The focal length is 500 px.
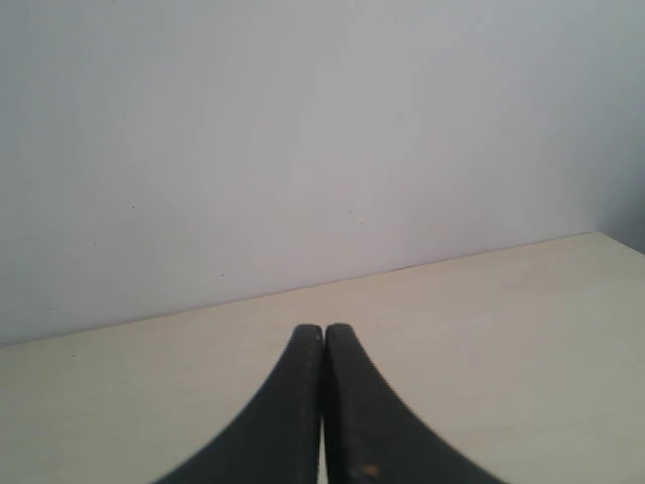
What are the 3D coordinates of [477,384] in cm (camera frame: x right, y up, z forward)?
(14.3, -14.9, 45.9)

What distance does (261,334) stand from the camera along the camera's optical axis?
1.988 feet

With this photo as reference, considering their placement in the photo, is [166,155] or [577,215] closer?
[166,155]

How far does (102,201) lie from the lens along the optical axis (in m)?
0.645

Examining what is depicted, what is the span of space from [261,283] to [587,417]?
438 millimetres

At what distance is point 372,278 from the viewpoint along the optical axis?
0.700 m

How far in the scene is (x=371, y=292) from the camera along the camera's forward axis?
0.661m

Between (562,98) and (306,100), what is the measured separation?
1.122 feet

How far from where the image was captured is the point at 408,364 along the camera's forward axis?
0.503 metres

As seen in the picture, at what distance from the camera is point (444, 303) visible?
60.6 centimetres

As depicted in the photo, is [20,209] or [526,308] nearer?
[526,308]

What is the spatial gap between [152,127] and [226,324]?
265 millimetres

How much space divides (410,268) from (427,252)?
0.039 metres

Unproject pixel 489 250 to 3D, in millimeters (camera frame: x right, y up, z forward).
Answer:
(249, -41, 737)

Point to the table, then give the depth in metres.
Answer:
(524,342), 0.509 metres

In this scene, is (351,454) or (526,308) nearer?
(351,454)

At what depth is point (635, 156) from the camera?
712 millimetres

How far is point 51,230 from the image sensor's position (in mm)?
650
